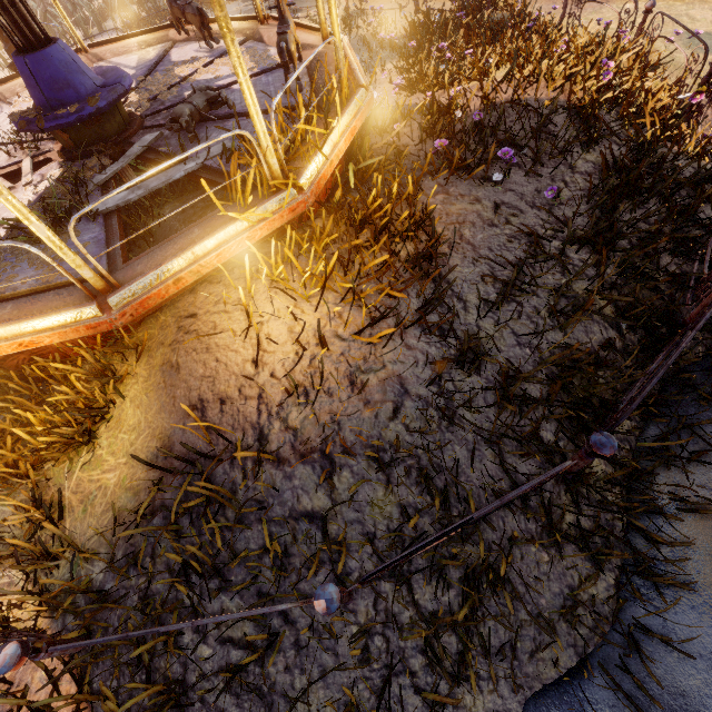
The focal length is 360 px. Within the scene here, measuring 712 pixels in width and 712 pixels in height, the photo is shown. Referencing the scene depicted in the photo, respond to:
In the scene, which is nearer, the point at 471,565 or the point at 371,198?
the point at 471,565

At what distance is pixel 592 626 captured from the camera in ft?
9.38

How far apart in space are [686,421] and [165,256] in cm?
540

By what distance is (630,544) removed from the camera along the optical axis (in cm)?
273

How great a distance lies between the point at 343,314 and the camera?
132 inches

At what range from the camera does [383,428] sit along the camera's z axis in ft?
9.52

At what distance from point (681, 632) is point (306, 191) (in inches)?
195

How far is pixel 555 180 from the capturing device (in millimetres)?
4562

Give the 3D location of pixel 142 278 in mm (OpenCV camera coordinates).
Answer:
(-1840, -668, 3074)

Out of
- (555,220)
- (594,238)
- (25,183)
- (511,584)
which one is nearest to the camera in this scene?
(511,584)

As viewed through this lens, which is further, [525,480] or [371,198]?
[371,198]

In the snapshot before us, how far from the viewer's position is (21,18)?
4.11 meters

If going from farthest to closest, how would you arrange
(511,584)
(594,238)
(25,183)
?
(25,183)
(594,238)
(511,584)

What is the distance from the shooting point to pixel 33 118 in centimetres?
441

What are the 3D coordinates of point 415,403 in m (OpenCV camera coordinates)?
(0.50, 0.39, 2.97)

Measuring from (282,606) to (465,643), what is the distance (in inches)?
63.3

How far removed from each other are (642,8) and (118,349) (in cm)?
1192

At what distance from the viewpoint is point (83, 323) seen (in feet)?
9.85

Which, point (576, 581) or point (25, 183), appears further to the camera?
point (25, 183)

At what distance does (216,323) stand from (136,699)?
2.67m

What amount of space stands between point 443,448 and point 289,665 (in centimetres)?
191

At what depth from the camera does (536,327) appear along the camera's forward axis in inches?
131

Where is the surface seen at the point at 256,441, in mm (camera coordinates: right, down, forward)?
(-794, 679, 2840)
